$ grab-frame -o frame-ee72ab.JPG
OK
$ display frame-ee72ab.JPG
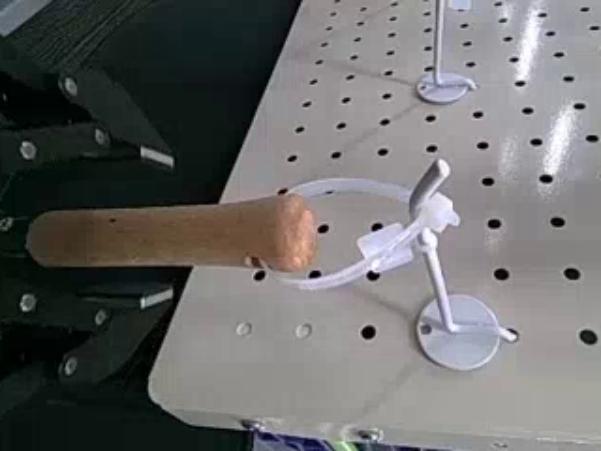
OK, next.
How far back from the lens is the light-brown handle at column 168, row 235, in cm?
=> 11.2 centimeters
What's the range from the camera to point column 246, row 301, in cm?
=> 20.0 centimeters
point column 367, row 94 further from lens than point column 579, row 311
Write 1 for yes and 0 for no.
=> 1
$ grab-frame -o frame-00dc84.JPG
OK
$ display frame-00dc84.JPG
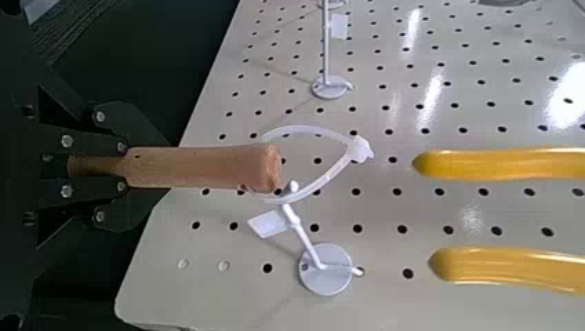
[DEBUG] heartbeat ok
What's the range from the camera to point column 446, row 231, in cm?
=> 19.5 centimeters
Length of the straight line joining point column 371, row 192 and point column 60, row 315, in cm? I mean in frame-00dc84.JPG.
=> 22.7 centimeters
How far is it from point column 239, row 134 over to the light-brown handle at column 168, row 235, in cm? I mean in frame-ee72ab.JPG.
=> 22.8 centimeters
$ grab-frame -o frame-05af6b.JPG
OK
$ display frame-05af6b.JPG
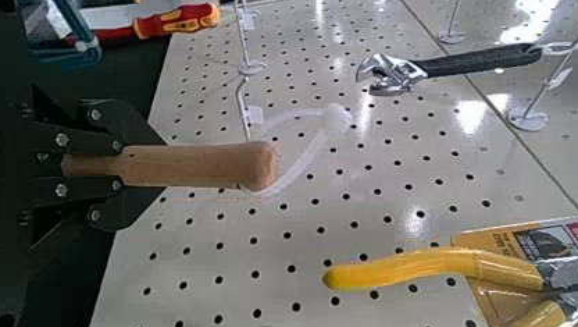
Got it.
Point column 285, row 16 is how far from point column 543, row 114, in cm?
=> 39.8 centimeters
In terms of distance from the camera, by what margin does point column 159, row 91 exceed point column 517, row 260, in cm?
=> 27.3 centimeters
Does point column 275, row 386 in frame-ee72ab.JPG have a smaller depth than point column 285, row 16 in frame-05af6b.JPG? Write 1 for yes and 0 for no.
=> 1
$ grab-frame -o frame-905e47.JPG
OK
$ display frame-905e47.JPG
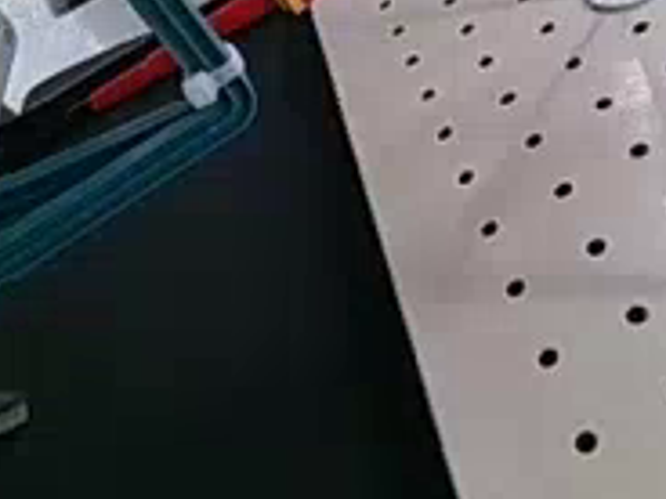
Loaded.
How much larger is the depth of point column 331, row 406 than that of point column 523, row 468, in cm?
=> 6.9 centimeters
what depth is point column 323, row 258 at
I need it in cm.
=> 33.4 centimeters
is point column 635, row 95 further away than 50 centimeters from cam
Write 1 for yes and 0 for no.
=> 0
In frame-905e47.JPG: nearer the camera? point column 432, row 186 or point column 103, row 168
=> point column 103, row 168
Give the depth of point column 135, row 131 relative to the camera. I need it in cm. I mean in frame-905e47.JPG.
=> 22.4 centimeters
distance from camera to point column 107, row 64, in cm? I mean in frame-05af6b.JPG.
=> 50.5 centimeters
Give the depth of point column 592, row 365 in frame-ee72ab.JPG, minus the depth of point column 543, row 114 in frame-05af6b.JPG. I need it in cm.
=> -17.2 centimeters
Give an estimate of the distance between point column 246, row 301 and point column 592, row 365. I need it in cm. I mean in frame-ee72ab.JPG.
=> 14.8 centimeters
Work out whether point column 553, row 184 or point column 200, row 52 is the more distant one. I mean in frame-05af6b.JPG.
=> point column 200, row 52
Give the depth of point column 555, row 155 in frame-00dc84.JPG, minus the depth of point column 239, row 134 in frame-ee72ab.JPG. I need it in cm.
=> -21.6 centimeters
